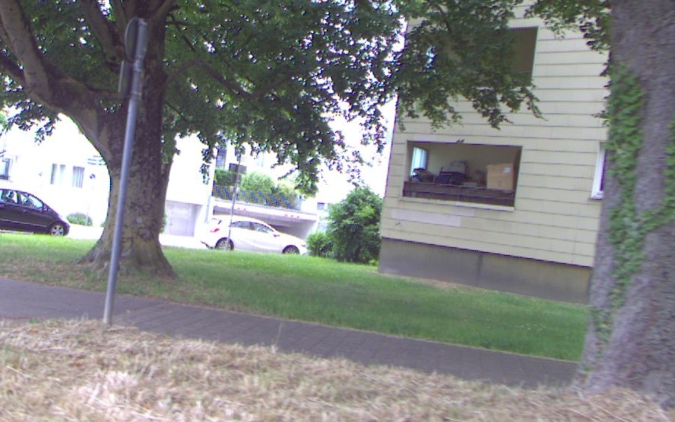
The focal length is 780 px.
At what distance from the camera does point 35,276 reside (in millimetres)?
11086

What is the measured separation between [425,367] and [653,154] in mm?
3261

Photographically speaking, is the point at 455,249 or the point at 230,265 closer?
the point at 230,265

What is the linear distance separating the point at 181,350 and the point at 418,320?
228 inches

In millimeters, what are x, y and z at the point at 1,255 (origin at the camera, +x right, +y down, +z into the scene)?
(-5920, 755, 12916)

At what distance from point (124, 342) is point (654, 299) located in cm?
382

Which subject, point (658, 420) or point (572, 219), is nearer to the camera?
point (658, 420)

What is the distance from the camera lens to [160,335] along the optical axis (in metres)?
7.83

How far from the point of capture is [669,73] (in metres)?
5.47

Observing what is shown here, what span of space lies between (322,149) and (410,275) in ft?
13.6

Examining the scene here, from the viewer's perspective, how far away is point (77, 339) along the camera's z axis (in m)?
6.10

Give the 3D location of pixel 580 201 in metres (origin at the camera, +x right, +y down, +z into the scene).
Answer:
(5.03, -0.19, 17.84)

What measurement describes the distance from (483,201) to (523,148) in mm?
2128

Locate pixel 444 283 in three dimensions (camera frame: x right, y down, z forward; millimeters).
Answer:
(2346, 1607, 18406)

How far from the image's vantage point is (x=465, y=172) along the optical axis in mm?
20824

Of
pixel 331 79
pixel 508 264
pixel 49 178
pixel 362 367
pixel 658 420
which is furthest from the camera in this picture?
pixel 49 178

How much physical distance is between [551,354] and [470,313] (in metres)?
3.61

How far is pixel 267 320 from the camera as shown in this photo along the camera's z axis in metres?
9.83

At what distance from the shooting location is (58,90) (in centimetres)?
1128

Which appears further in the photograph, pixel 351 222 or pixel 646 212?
pixel 351 222

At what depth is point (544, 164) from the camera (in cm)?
1831

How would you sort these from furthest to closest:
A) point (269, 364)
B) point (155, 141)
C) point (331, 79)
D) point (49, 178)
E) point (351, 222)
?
point (49, 178) → point (351, 222) → point (331, 79) → point (155, 141) → point (269, 364)

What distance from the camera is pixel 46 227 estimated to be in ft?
84.1
